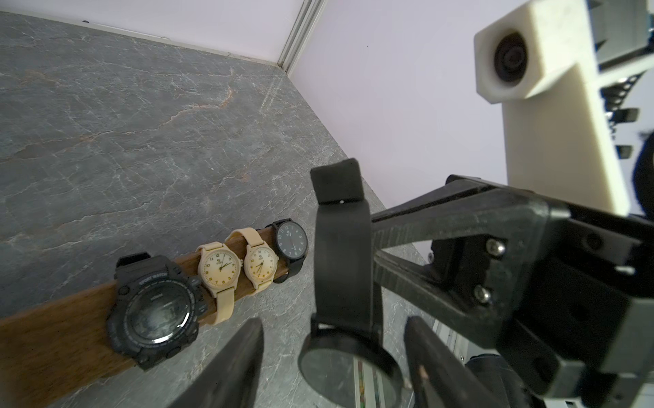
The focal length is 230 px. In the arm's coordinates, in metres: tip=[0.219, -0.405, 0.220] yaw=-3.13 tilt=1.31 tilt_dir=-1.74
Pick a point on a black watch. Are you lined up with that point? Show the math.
Black watch: at (348, 364)
Spot straight below the gripper: (330, 330)
Error right in the picture ≈ -0.001 m
Error up in the picture ≈ -0.013 m
Picture right, in the arm's axes = (cos(yaw), sin(yaw)) = (cos(-3.13), sin(-3.13)) = (-1.000, -0.012)
Picture up, in the arm's axes = (-sin(yaw), cos(yaw)) = (0.012, -1.000)
Move = error right × picture right + error up × picture up = -0.001 × (-1.000, -0.012) + (-0.013) × (0.012, -1.000) = (0.001, 0.013) m
Goal = tip + move = (0.219, -0.405) + (0.001, 0.013) = (0.220, -0.392) m
Distance to move = √(0.001² + 0.013²) = 0.013 m
Lined up (within 0.02 m)? 0.013 < 0.02, so yes
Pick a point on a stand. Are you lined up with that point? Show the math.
Stand: at (64, 325)
Spot straight below the gripper: (330, 330)
Error right in the picture ≈ -0.106 m
Error up in the picture ≈ 0.014 m
Picture right, in the arm's axes = (cos(yaw), sin(yaw)) = (cos(-3.13), sin(-3.13)) = (-1.000, -0.012)
Picture up, in the arm's axes = (-sin(yaw), cos(yaw)) = (0.012, -1.000)
Move = error right × picture right + error up × picture up = -0.106 × (-1.000, -0.012) + 0.014 × (0.012, -1.000) = (0.106, -0.013) m
Goal = tip + move = (0.219, -0.405) + (0.106, -0.013) = (0.325, -0.418) m
Distance to move = √(0.106² + (-0.013)²) = 0.107 m
Lined up (within 0.02 m)? 0.107 ≥ 0.02, so no
